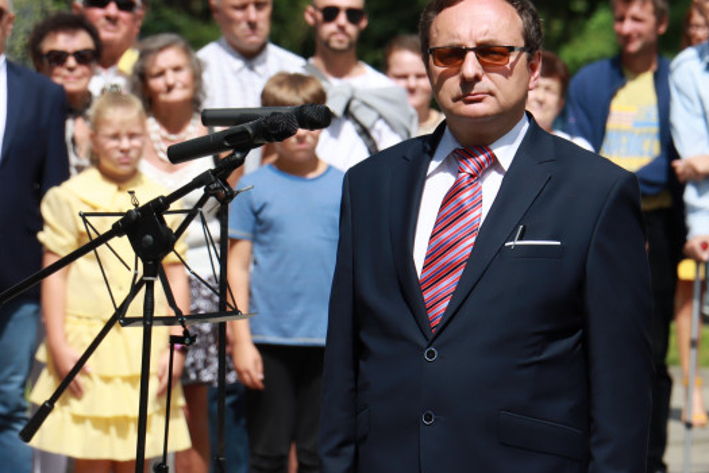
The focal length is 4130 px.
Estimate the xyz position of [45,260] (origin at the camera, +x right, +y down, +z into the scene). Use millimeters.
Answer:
(-1225, 94, 16404)

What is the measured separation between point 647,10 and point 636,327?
452 inches

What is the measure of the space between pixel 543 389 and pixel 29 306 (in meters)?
8.34

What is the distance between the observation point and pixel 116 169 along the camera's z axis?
1591cm

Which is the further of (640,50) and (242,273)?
(640,50)

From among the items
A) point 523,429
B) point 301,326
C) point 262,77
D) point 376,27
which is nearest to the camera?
point 523,429

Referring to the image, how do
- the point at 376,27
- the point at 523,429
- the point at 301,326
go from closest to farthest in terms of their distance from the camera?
the point at 523,429 → the point at 301,326 → the point at 376,27

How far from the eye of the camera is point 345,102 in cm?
1825

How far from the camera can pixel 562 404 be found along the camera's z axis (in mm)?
8378

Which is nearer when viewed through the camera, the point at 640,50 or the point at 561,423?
the point at 561,423

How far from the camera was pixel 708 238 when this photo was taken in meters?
19.1

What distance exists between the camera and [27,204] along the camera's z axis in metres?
16.4

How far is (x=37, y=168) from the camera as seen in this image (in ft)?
54.4

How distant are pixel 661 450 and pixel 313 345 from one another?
450 cm

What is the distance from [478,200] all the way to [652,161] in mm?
11203

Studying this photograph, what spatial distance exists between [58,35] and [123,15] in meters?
1.51

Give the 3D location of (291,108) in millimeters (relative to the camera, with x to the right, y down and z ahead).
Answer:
(-152, -306, 9923)

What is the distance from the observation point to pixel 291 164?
53.2 feet

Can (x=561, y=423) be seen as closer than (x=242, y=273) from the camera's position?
Yes

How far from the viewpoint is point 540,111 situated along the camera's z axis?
20.3 meters

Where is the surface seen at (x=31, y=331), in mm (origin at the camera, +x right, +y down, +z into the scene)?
(-1283, 379, 16463)

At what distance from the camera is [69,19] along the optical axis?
58.2ft

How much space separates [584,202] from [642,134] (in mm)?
11404
